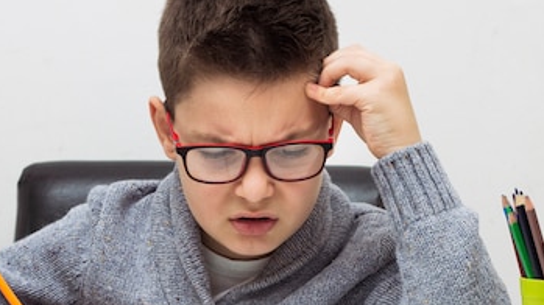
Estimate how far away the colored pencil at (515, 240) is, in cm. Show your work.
Opposite edges: (505, 195), (526, 277)
Physical size across the line of sight ~ 7.2 cm
Apparent size = sqrt((526 - 505)**2 + (277 - 195)**2) = 85 px
Focal length ~ 1140 px
Depth = focal length * physical size / apparent size = 1140 * 7.2 / 85 = 96.6 cm
